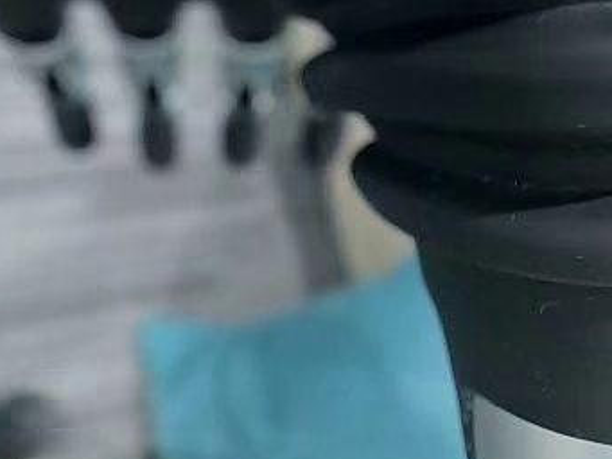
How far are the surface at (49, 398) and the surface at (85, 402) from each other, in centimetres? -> 3.8
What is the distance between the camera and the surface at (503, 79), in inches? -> 2.4
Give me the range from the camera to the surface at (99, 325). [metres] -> 0.604
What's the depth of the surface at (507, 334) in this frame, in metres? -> 0.083
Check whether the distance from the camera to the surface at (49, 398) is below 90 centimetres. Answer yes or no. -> yes
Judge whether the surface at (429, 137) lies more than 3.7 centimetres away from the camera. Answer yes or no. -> yes
